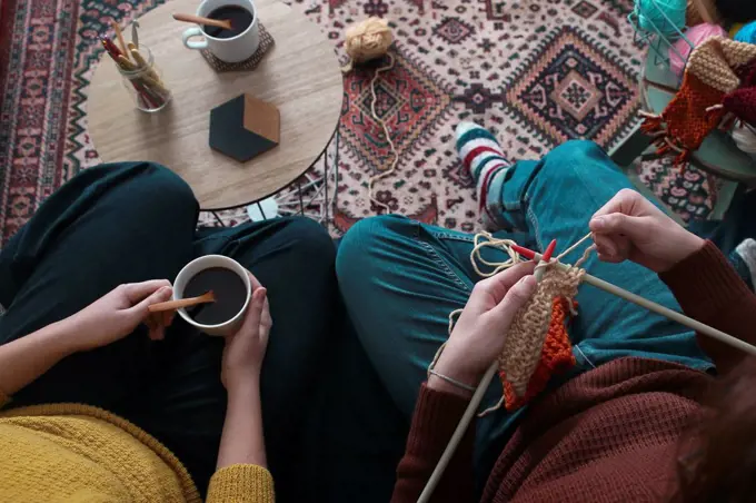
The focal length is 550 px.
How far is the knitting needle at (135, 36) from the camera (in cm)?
99.0
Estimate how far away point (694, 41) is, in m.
0.958
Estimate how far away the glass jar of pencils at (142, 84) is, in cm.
98.5
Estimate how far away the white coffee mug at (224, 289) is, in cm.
79.7
